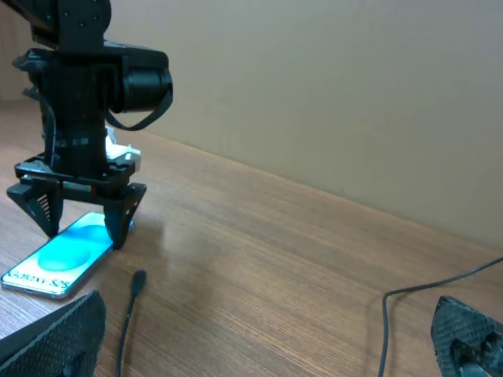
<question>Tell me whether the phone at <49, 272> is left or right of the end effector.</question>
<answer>left</answer>
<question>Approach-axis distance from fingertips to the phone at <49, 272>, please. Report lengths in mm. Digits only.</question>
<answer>204</answer>
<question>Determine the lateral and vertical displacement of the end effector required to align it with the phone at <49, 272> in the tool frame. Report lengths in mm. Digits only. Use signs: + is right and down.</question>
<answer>[-226, 151]</answer>
